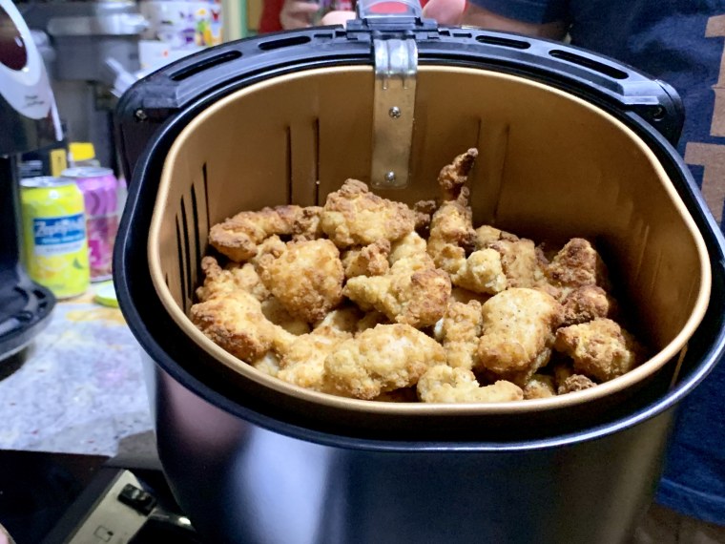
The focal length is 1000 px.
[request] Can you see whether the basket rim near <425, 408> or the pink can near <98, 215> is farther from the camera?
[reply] pink can
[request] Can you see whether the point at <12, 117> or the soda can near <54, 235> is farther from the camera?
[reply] soda can near <54, 235>
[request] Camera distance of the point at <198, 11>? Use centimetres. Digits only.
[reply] 125.0
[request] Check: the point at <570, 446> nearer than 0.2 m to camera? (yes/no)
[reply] No.
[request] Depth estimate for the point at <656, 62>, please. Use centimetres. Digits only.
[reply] 69.0
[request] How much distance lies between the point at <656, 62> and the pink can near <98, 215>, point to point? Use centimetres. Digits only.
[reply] 55.8
